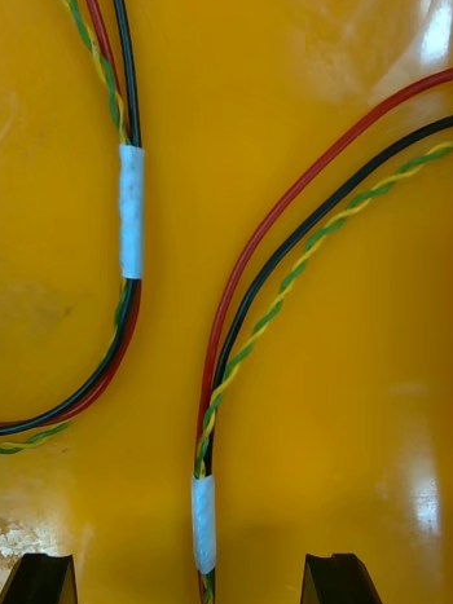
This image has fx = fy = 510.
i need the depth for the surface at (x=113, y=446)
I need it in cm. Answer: 10.9 centimetres
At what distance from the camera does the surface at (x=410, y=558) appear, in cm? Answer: 11.9 centimetres
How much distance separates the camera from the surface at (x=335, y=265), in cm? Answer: 10.2 centimetres
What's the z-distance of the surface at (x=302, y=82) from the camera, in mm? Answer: 94 millimetres
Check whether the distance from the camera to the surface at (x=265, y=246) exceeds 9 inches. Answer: No
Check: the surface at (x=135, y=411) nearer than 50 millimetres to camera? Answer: No
